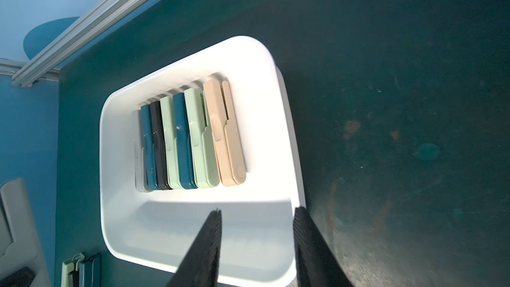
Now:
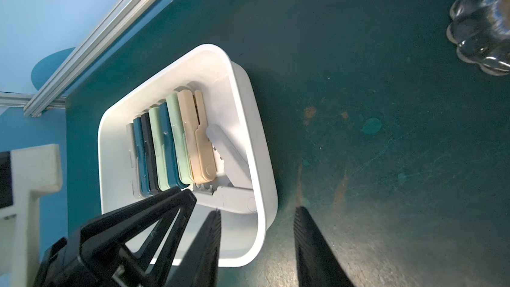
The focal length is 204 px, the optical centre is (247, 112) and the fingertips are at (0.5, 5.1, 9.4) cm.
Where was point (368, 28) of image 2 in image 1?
[435, 41]
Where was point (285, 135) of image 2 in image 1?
[320, 146]
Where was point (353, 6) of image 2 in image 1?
[418, 14]
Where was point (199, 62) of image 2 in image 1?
[231, 53]
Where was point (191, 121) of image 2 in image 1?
[219, 115]
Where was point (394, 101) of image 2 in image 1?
[458, 128]
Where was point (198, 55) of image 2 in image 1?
[231, 46]
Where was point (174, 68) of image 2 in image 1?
[199, 57]
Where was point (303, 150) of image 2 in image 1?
[339, 166]
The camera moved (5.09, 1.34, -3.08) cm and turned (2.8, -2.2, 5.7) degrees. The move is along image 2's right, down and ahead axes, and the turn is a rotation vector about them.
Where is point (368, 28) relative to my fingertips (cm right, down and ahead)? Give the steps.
Same point in image 1: (435, 41)
Lens distortion: small
Corrected for the turn = (435, 41) rotated by (-2.8, 2.2, -5.7) degrees = (439, 31)
Parallax in x = 439 - 368 = 71 px
Pixels from centre = 439 - 247 = 192 px
Depth = (focal length * move right - pixels from centre * move ahead) / parallax = (204 * 5.09 - 192 * (-3.08)) / 71 = (1038.36 - (-591.36)) / 71 = 1629.72 / 71 = 23.0 cm
Right of the camera: about 13.7 cm
Down from the camera: about -8.9 cm
Offset = (right, down, depth) - fingertips = (13.7, -8.9, 23.0) - (0.5, 5.1, 9.4) = (13.2, -14.0, 13.6) cm
Between the fingers? no
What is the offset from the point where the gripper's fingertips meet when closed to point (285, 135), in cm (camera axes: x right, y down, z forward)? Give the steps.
Same point in image 1: (320, 146)
Lens distortion: small
Corrected for the turn = (320, 146) rotated by (-2.8, 2.2, -5.7) degrees = (333, 149)
Parallax in x = 333 - 285 = 48 px
Pixels from centre = 333 - 247 = 86 px
Depth = (focal length * move right - pixels from centre * move ahead) / parallax = (204 * 5.09 - 86 * (-3.08)) / 48 = (1038.36 - (-264.88)) / 48 = 1303.24 / 48 = 27.2 cm
Right of the camera: about 5.1 cm
Down from the camera: about 2.8 cm
Offset = (right, down, depth) - fingertips = (5.1, 2.8, 27.2) - (0.5, 5.1, 9.4) = (4.6, -2.3, 17.8) cm
Between the fingers? no
